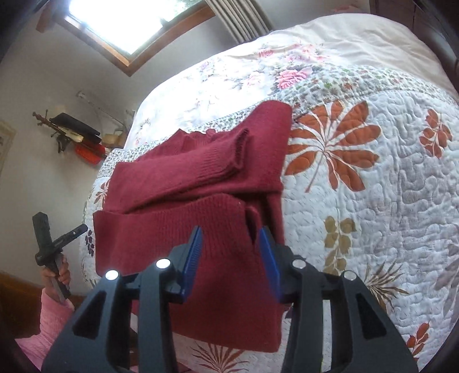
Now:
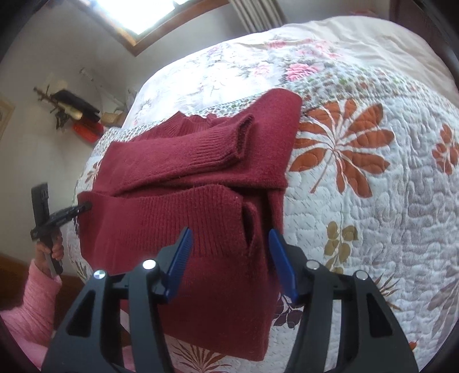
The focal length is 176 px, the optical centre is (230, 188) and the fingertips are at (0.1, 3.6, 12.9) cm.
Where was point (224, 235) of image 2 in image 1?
[231, 237]
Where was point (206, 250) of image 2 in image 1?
[216, 252]
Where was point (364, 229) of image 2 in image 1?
[361, 220]
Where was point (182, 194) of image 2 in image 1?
[191, 205]
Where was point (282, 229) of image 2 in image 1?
[283, 227]
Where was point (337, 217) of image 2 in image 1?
[333, 212]
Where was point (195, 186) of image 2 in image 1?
[202, 197]
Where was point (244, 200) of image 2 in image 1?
[246, 204]
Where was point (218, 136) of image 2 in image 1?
[218, 150]
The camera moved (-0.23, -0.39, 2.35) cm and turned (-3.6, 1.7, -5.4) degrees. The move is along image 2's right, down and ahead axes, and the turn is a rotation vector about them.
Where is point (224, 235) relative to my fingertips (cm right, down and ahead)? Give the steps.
Same point in image 1: (231, 237)
Lens distortion: small
Without the rotation = (231, 237) rotated by (3.6, -1.7, 5.4) degrees = (222, 225)
Shift in y = 225 − 235 = -10 px
Pixels from centre = 225 − 188 = 37 px
Depth = (focal length × move down − pixels from centre × move ahead) / shift = (176 × (-0.39) − 37 × 2.35) / (-10) = (-68.64 − 86.95) / (-10) = -155.59 / (-10) = 15.6 cm
Right of the camera = (x − centre x) × depth / focal length = (224 − 230) × 15.6 / 176 = -0.5 cm
Down from the camera = (y − centre y) × depth / focal length = (235 − 188) × 15.6 / 176 = 4.2 cm
From the fingertips = (right, down, depth) − fingertips = (-0.5, 4.2, 15.6) − (0.1, 3.6, 12.9) = (-0.6, 0.6, 2.7) cm
Would closing now pinch that exact spot? no
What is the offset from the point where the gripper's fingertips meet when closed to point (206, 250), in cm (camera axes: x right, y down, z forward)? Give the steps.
Same point in image 1: (216, 252)
Lens distortion: small
Without the rotation = (216, 252) rotated by (3.6, -1.7, 5.4) degrees = (206, 238)
Shift in y = 238 − 250 = -12 px
Pixels from centre = 238 − 188 = 50 px
Depth = (focal length × move down − pixels from centre × move ahead) / shift = (176 × (-0.39) − 50 × 2.35) / (-12) = (-68.64 − 117.5) / (-12) = -186.14 / (-12) = 15.5 cm
Right of the camera ≈ -2.3 cm
Down from the camera ≈ 5.8 cm
From the fingertips = (right, down, depth) − fingertips = (-2.3, 5.8, 15.5) − (0.1, 3.6, 12.9) = (-2.4, 2.2, 2.6) cm
Would closing now pinch that exact spot? no
